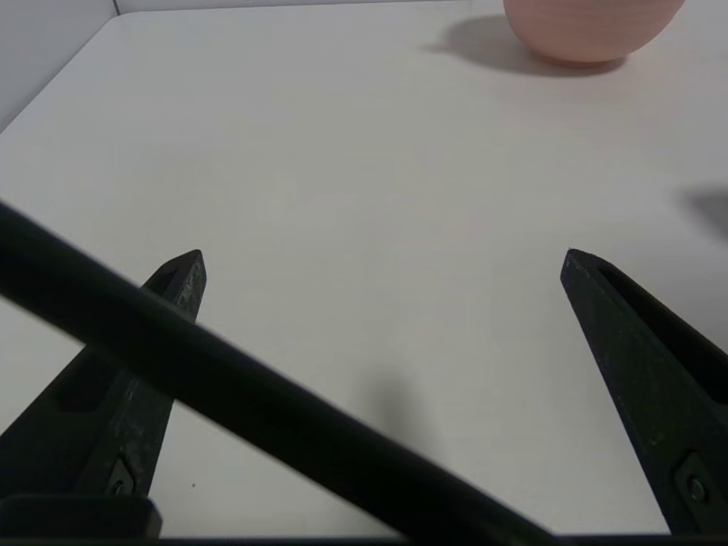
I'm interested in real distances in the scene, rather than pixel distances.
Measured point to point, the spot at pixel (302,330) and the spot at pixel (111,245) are 12.5 centimetres apart.
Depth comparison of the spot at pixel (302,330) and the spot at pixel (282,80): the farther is the spot at pixel (282,80).
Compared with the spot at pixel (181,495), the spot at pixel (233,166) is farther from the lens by 14.7 centimetres.
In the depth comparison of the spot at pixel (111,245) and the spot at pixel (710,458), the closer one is the spot at pixel (710,458).
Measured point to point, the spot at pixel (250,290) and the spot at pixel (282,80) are 24.2 centimetres apart.
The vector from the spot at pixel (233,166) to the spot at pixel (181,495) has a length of 21.0 centimetres.
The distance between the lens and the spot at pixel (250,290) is 23.8 centimetres.
